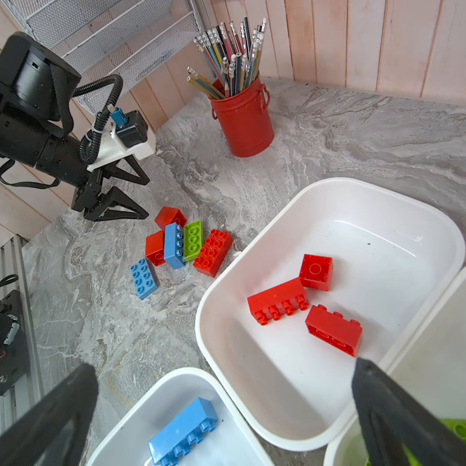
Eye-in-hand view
### Leaving out the nearer of the blue brick at (185,431) and the lime green brick at (193,230) to the camera, is the lime green brick at (193,230) the one left?
yes

### If the camera faces along -z, as in OpenGL, which would have the larger z coordinate, the blue brick at (185,431) or the lime green brick at (193,230)?
the blue brick

